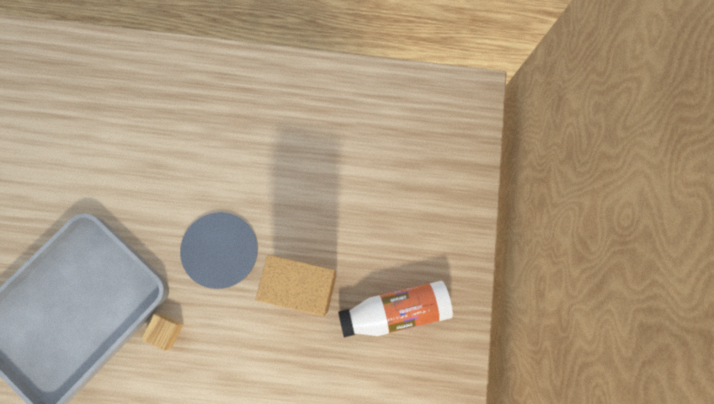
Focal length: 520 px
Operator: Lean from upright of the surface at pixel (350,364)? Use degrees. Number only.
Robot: 90
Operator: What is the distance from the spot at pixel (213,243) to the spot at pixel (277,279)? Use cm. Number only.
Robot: 17.6
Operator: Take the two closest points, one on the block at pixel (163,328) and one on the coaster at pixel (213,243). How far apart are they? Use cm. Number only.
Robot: 4.8
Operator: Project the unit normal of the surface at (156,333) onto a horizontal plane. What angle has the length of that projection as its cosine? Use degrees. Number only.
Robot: 90
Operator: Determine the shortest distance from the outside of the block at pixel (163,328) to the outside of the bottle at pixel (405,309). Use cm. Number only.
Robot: 18.1
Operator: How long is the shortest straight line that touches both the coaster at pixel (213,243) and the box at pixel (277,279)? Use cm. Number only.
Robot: 3.3
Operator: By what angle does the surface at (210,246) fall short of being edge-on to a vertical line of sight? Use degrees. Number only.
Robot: 90
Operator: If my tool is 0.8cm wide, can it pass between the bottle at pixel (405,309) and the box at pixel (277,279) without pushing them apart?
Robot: yes
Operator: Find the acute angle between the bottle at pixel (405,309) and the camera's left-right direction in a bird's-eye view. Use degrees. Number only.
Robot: 13
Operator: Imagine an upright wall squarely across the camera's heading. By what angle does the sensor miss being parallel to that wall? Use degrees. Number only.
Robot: 80
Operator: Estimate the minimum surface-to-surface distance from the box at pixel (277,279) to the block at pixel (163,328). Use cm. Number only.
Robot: 10.9
